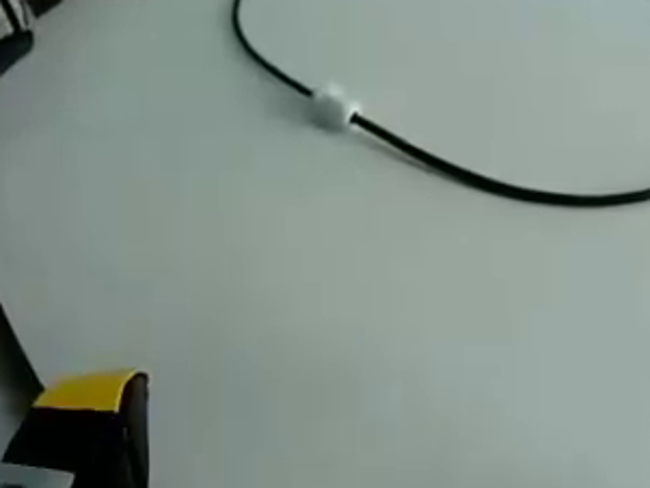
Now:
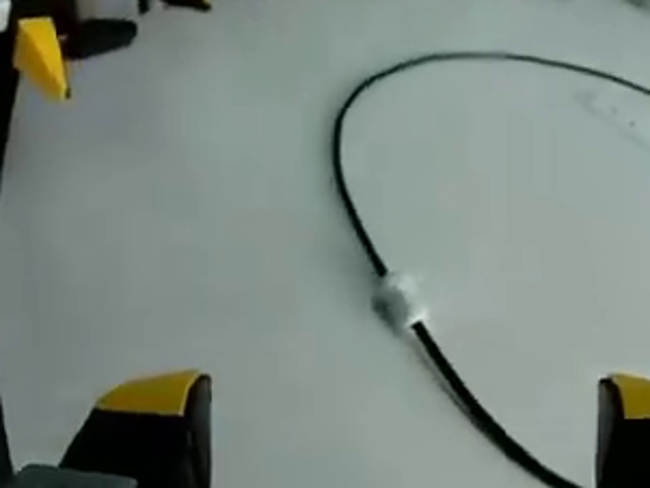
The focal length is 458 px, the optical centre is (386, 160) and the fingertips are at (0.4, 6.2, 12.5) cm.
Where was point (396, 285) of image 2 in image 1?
[324, 94]
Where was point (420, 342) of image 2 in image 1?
[364, 131]
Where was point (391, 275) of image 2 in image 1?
[318, 90]
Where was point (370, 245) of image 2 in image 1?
[292, 81]
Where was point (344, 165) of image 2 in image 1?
[250, 40]
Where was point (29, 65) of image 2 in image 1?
out of view
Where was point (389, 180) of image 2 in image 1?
[294, 35]
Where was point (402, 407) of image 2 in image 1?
[369, 183]
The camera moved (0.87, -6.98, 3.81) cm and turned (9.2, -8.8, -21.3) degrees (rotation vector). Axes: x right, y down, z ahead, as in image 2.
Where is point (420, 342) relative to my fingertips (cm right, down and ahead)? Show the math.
Same point in image 1: (364, 131)
Lens distortion: too large to triangulate
Depth ≈ 23.8 cm
Right of the camera ≈ 1.9 cm
Down from the camera ≈ 10.0 cm
Offset = (right, down, depth) - fingertips = (1.9, 10.0, 23.8) - (0.4, 6.2, 12.5) = (1.5, 3.8, 11.3) cm
Between the fingers? no
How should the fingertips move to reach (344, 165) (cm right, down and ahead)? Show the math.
Same point in image 1: (250, 40)
Lens distortion: too large to triangulate
Depth ≈ 35.3 cm
Right of the camera = (x - centre x) * depth / focal length = (344 - 386) * 35.3 / 458 = -3.2 cm
Down from the camera = (y - centre y) * depth / focal length = (165 - 160) * 35.3 / 458 = 0.4 cm
Offset = (right, down, depth) - fingertips = (-3.2, 0.4, 35.3) - (0.4, 6.2, 12.5) = (-3.6, -5.8, 22.8) cm
Between the fingers? no
